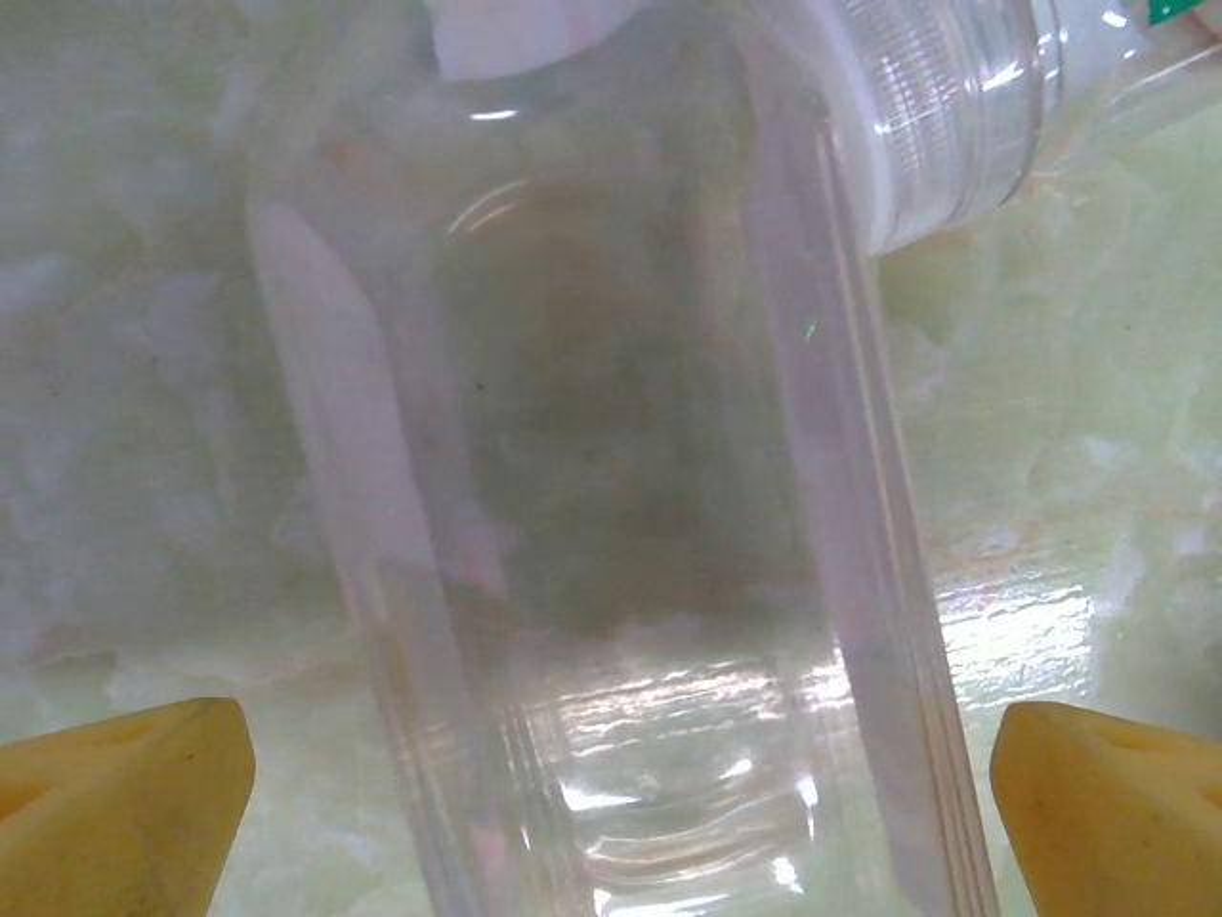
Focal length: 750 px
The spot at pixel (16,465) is 0.0 cm above the table.
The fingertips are 3.5 cm off the table.
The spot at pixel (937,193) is 3.7 cm above the table.
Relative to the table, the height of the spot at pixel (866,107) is 4.2 cm.
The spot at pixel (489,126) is 0.0 cm above the table.
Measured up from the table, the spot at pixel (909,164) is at 4.0 cm.
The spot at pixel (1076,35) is 4.4 cm above the table.
